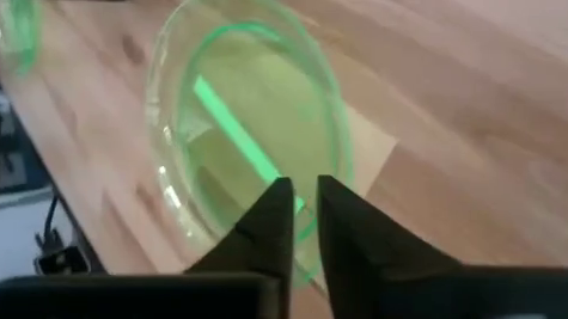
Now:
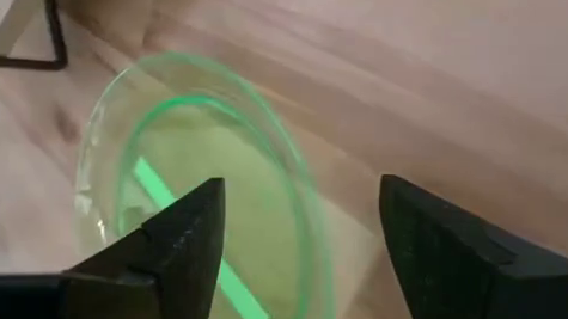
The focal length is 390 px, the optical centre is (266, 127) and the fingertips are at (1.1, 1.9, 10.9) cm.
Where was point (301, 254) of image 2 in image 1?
[330, 154]
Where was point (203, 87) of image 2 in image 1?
[253, 16]
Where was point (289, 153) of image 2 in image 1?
[323, 72]
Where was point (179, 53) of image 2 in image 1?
out of view
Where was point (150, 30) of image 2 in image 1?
out of view
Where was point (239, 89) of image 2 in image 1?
[283, 17]
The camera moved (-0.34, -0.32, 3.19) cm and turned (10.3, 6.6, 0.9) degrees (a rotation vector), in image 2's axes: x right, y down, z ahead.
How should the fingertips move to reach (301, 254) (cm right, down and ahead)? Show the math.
In image 1: (330, 154)
Lens distortion: small
Without the rotation = (330, 154) rotated by (-10.3, -6.6, -0.9) degrees = (287, 225)
Shift in y = 225 - 254 = -29 px
Pixels from centre = 225 - 127 = 98 px
Depth = (focal length * move down - pixels from centre * move ahead) / shift = (390 * (-0.32) - 98 * 3.19) / (-29) = (-124.8 - 312.62) / (-29) = -437.42 / (-29) = 15.1 cm
Right of the camera = (x - centre x) * depth / focal length = (301 - 266) * 15.1 / 390 = 1.4 cm
Down from the camera = (y - centre y) * depth / focal length = (254 - 127) * 15.1 / 390 = 4.9 cm
From the fingertips = (right, down, depth) - fingertips = (1.4, 4.9, 15.1) - (1.1, 1.9, 10.9) = (0.3, 3.0, 4.2) cm
Would the fingertips close on that exact spot? no
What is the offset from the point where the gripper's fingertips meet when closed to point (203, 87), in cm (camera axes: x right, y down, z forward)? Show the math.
In image 1: (253, 16)
Lens distortion: small
Without the rotation = (253, 16) rotated by (-10.3, -6.6, -0.9) degrees = (208, 89)
Shift in x = 208 - 203 = 5 px, too small to triangulate
Depth by eye: about 16.9 cm
Right of the camera = (x - centre x) * depth / focal length = (203 - 266) * 16.9 / 390 = -2.7 cm
Down from the camera = (y - centre y) * depth / focal length = (87 - 127) * 16.9 / 390 = -1.7 cm
From the fingertips = (right, down, depth) - fingertips = (-2.7, -1.7, 16.9) - (1.1, 1.9, 10.9) = (-3.8, -3.6, 6.0) cm
Would the fingertips close on that exact spot? no
